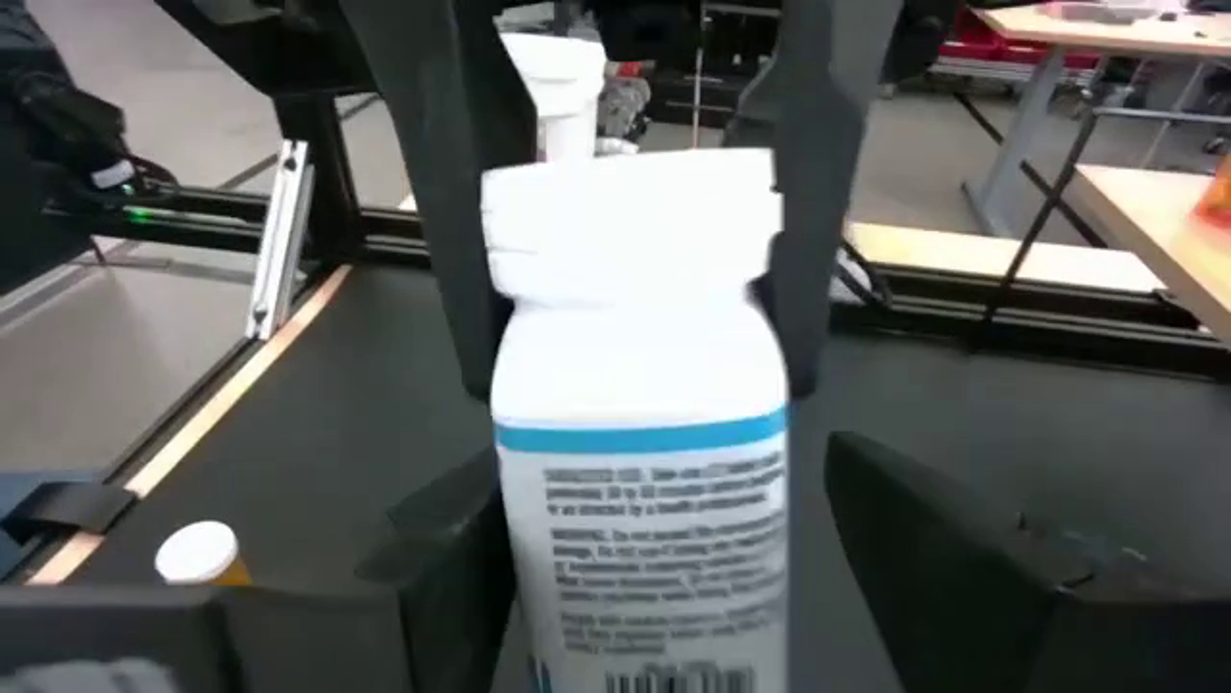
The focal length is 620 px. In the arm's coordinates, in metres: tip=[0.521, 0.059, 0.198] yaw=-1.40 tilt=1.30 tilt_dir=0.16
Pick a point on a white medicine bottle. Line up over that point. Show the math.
White medicine bottle: pixel (645, 443)
Going straight down, the gripper lands at: (678, 454)
Offset right in the image ~ -0.008 m
Offset up in the image ~ -0.025 m
Image right, in the arm's axes = (cos(yaw), sin(yaw)) = (cos(-1.40), sin(-1.40)) = (0.170, -0.985)
Image up, in the arm's axes = (-sin(yaw), cos(yaw)) = (0.985, 0.170)
Move = offset right * image right + offset up * image up = -0.008 * (0.170, -0.985) + (-0.025) * (0.985, 0.170) = (-0.026, 0.004) m
Target = tip + move = (0.521, 0.059) + (-0.026, 0.004) = (0.495, 0.063) m
Length of the move = sqrt((-0.026)**2 + 0.004**2) = 0.026 m
Lined up to begin with (within 0.02 m)? 0.026 >= 0.02, so no
